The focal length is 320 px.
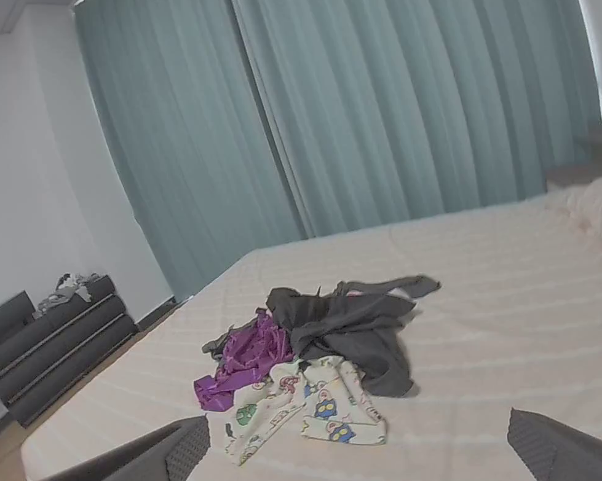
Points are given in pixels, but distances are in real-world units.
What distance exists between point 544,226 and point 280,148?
1467 mm

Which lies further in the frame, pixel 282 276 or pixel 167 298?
pixel 167 298

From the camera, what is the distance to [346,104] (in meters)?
1.642

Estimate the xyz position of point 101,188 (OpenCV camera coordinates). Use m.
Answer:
(-1.650, -0.440, 2.446)

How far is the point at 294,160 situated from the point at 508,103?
120.9 cm

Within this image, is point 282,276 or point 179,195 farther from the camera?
point 179,195

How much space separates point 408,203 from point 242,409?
143.5 cm

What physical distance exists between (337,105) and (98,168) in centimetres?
202.2

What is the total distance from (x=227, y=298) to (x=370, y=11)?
1536 mm

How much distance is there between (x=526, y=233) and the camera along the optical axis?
838mm

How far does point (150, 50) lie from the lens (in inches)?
80.19

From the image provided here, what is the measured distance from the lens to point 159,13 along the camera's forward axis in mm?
1899

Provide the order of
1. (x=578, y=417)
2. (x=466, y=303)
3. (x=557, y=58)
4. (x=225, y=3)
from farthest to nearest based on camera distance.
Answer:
(x=225, y=3), (x=557, y=58), (x=466, y=303), (x=578, y=417)

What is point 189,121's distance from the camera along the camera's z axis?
212.3cm

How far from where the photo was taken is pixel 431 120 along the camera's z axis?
1.484 meters

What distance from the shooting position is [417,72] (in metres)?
1.429

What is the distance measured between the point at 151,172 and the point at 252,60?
4.079ft

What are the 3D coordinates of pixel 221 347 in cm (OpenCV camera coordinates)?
(-21.3, 27.7, 80.9)

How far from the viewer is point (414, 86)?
1.462m

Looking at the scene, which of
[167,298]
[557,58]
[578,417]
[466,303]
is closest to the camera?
[578,417]

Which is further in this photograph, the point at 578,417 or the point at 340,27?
the point at 340,27

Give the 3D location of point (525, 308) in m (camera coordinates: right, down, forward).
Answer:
(0.452, 0.135, 0.537)

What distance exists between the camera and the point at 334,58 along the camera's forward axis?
5.169ft
